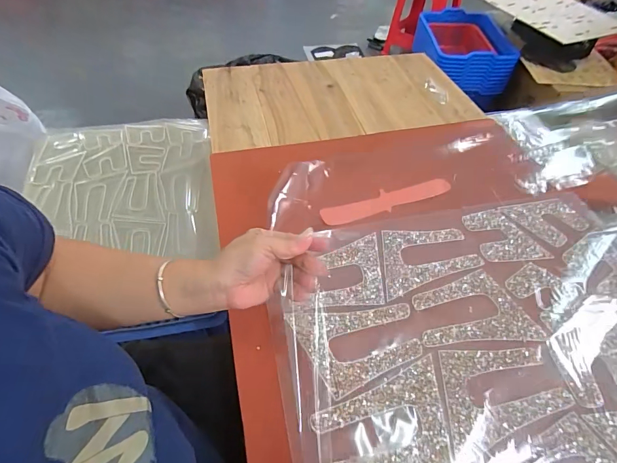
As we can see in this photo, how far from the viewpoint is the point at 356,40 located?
253.1 cm

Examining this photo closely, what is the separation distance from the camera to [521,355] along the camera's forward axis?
17.52 inches

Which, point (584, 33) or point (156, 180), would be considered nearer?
point (156, 180)

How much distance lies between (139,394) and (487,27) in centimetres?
235.6

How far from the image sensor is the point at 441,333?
0.464 m

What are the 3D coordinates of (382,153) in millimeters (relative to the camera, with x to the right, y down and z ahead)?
(139, -146, 681)

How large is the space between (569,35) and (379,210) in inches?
66.16

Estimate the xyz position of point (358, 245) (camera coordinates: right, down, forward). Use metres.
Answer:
(0.077, 0.021, 0.553)

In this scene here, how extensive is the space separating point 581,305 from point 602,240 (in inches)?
5.69

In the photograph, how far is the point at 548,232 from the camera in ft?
1.875

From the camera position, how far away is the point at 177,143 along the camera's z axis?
1012 millimetres

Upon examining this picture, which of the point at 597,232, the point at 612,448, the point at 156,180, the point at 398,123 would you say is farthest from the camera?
the point at 156,180

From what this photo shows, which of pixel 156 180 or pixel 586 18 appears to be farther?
pixel 586 18

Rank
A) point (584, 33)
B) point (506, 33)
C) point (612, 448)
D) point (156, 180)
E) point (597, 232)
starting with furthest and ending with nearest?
point (506, 33), point (584, 33), point (156, 180), point (597, 232), point (612, 448)

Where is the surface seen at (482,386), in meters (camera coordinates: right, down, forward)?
(0.203, 0.180, 0.425)

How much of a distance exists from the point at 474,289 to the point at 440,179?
213mm

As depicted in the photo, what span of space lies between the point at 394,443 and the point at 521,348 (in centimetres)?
20.0

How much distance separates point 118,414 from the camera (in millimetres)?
265

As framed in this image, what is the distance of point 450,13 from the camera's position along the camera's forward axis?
6.611 ft

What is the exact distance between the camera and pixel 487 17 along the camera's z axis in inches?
77.89

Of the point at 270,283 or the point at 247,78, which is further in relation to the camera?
the point at 247,78

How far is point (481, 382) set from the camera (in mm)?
427

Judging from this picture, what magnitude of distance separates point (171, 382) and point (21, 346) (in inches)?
12.10
